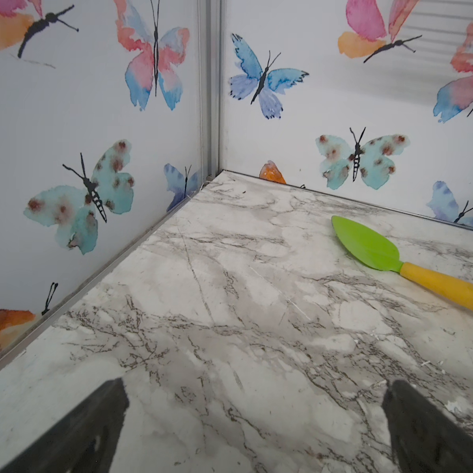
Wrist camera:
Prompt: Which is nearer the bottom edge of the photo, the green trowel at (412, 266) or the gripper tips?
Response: The gripper tips

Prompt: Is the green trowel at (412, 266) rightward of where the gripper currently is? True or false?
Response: True

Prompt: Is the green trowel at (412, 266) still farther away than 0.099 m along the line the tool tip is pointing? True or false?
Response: True

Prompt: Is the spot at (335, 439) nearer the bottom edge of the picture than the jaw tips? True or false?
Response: True

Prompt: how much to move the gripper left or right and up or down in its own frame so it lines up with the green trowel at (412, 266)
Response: 0.192 m right, 0.079 m down

